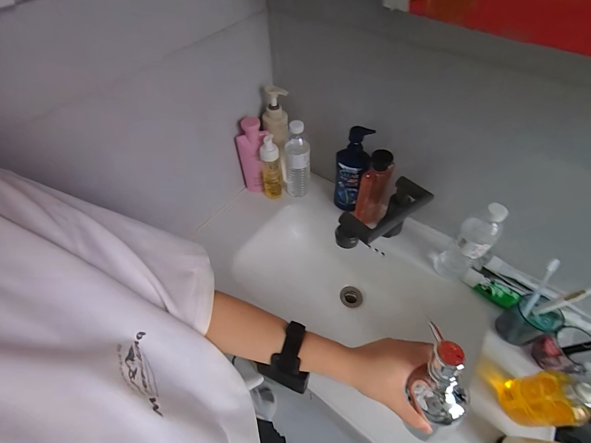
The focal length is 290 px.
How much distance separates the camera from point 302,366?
358 mm

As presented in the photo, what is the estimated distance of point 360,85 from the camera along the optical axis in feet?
2.243

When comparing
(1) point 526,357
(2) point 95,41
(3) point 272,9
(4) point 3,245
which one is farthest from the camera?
(3) point 272,9

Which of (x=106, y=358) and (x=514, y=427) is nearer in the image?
(x=106, y=358)

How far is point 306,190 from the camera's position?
2.699 feet

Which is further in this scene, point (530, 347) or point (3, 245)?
point (530, 347)

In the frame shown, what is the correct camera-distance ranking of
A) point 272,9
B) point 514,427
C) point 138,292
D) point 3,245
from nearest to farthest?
point 3,245 < point 138,292 < point 514,427 < point 272,9

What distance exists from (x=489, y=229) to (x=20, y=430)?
611 millimetres

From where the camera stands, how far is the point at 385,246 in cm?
72.2

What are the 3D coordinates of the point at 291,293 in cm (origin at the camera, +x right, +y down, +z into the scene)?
(-1.1, 19.8, 79.1)

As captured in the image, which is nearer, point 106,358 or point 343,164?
point 106,358

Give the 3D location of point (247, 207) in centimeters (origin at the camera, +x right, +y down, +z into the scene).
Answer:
(-13.3, -4.0, 80.4)

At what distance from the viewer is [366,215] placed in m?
0.718

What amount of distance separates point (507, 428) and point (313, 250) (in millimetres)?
502

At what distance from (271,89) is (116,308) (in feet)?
1.957

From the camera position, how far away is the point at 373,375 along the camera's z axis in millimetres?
350

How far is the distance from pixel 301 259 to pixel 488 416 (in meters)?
0.487

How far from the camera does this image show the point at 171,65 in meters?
0.610

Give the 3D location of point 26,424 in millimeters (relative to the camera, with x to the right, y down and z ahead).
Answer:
(-141, 107, 152)

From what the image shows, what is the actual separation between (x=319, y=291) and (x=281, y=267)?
121 mm

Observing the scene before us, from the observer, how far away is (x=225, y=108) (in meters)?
0.735

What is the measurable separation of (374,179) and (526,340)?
415 millimetres

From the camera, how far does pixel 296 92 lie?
729 millimetres
